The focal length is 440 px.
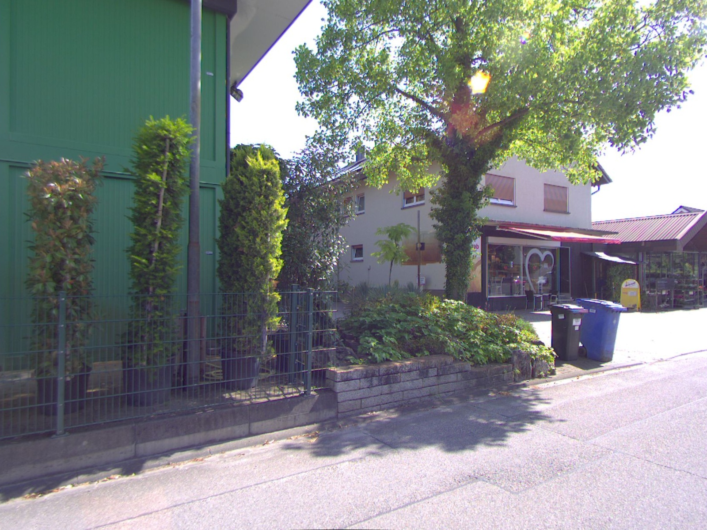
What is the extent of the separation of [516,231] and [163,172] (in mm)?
18164

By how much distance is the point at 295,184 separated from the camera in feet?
19.9

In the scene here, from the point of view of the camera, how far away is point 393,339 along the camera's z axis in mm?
5930

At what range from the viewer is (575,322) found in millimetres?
8122

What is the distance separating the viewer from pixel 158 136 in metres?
3.90

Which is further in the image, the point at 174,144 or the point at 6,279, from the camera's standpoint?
the point at 6,279

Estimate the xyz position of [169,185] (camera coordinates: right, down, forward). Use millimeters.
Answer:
(-1682, -697, 3951)

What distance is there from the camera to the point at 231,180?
4.58 metres

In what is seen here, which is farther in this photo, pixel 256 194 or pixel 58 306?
pixel 256 194

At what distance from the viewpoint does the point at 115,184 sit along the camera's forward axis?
6.25 m

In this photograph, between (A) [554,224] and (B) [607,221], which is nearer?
(A) [554,224]

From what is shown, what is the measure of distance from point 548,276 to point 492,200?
6251mm

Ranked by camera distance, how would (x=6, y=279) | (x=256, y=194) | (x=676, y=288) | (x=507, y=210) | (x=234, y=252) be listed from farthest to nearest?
(x=676, y=288), (x=507, y=210), (x=6, y=279), (x=234, y=252), (x=256, y=194)

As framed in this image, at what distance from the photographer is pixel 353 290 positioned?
32.3ft

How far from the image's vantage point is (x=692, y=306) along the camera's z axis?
2004 centimetres

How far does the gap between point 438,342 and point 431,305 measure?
1.36 meters

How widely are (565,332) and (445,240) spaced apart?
388 cm

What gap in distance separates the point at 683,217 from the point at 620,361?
19192 mm

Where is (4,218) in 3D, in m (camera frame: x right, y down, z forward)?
(-4.50, -0.58, 5.51)

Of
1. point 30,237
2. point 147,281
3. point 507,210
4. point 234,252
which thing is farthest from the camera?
point 507,210

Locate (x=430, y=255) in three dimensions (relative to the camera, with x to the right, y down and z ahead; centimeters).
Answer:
(199, -23, 1134)

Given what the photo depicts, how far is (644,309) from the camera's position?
60.1 ft

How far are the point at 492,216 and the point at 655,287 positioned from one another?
38.7 ft
